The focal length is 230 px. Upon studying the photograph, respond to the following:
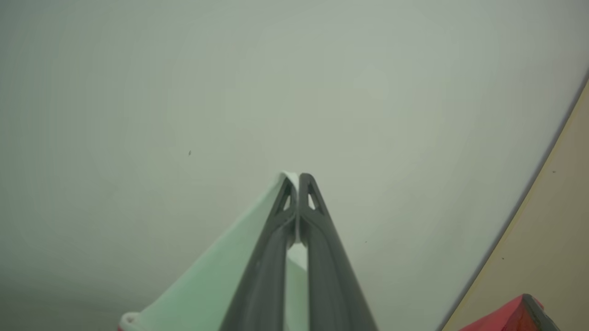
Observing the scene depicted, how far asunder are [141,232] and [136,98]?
26.2 cm

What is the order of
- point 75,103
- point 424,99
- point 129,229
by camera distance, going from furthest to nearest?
1. point 424,99
2. point 129,229
3. point 75,103

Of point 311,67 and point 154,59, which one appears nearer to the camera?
point 154,59

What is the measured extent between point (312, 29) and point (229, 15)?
15.5 centimetres

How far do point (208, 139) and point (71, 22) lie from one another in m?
0.276

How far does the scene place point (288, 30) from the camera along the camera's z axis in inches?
16.37

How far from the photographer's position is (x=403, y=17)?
0.485 metres

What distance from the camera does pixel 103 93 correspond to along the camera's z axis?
0.367m

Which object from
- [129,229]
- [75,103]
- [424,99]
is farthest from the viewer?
[424,99]

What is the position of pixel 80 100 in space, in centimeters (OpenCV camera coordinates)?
(-35.6, -12.6, 35.5)

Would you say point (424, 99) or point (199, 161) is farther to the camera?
point (424, 99)

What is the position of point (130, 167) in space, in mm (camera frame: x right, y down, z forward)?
(-305, -16, 410)

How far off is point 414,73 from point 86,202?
0.766m

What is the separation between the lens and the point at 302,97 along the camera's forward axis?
18.79 inches

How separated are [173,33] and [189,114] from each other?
0.462 feet

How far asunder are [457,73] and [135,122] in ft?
2.608

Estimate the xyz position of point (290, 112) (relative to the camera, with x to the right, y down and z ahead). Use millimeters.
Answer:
(-7, -139, 484)

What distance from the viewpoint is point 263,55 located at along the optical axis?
42.4cm

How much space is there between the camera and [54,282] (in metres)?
0.393

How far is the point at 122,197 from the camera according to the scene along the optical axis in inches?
16.33

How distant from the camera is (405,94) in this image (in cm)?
55.7

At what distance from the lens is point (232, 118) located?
45.6 centimetres
